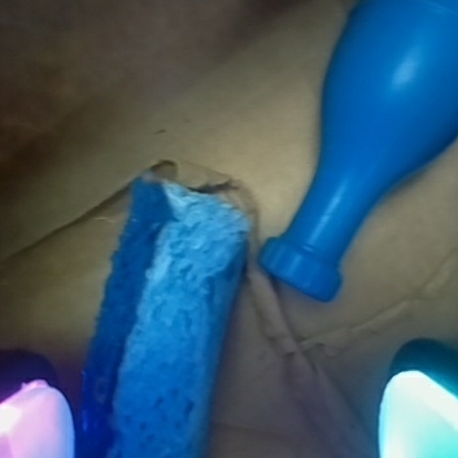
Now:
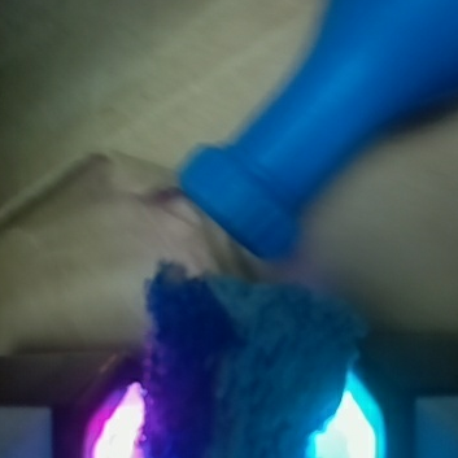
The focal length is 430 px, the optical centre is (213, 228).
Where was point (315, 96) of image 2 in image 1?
moved
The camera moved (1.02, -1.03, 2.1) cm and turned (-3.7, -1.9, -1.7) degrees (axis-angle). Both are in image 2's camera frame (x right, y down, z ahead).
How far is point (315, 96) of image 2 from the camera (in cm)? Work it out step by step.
Match in image 1: it moved, so can't triangulate
Depth by eye ≈ 6.2 cm
